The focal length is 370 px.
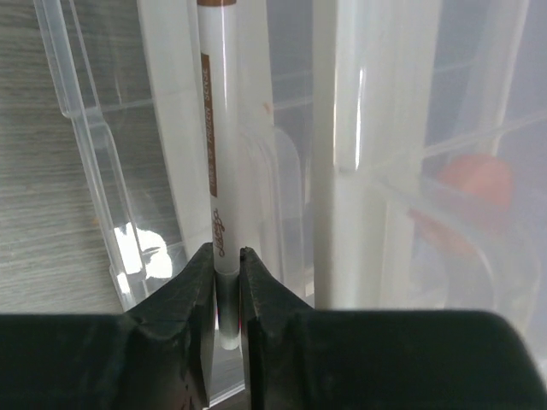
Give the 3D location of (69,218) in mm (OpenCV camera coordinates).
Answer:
(-105, 7, 180)

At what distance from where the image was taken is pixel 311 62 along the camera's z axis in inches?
8.65

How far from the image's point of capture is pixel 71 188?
0.175m

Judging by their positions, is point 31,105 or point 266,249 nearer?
point 31,105

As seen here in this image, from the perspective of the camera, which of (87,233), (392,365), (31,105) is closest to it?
(392,365)

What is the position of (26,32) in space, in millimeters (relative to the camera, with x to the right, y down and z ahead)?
(-104, -73, 144)

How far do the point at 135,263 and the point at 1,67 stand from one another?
118 millimetres

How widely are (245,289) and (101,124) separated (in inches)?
4.74

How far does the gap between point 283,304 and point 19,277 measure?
160 millimetres

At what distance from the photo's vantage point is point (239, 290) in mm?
121

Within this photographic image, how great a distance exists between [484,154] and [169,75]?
252 millimetres

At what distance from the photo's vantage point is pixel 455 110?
0.938 feet

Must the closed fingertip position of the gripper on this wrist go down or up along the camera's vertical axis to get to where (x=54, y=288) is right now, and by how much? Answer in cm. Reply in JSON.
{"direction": "down", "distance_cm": 2.5}

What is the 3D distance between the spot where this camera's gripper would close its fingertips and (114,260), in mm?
89

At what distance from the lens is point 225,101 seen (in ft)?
0.322

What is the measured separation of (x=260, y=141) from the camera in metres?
0.216

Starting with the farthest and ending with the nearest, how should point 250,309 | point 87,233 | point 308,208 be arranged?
point 308,208 > point 87,233 > point 250,309

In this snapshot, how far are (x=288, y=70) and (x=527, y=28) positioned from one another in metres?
0.216

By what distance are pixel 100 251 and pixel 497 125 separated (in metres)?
0.309

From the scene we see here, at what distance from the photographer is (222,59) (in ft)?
0.308

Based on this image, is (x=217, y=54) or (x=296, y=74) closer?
(x=217, y=54)

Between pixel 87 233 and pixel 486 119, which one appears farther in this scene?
pixel 486 119

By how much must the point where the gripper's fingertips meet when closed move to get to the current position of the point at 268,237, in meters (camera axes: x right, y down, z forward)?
(0.016, 0.000, 0.086)

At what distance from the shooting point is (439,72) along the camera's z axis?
0.886ft

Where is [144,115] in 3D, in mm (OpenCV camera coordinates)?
(-66, -45, 183)

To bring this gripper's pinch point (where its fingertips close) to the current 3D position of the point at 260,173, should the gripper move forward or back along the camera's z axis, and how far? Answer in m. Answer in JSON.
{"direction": "forward", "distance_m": 0.072}

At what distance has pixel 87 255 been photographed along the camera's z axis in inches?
7.54
